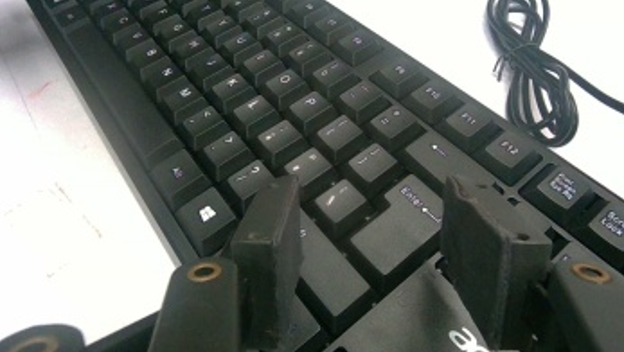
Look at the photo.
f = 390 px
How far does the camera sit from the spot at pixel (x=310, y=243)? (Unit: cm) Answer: around 13 cm
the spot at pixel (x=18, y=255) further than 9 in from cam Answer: no
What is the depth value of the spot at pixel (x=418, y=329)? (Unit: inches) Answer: around 4 in
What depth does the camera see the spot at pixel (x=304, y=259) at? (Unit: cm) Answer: around 12 cm
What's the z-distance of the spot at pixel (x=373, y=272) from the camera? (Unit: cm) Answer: around 12 cm
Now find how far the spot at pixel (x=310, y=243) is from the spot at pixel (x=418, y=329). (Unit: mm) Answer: around 42 mm
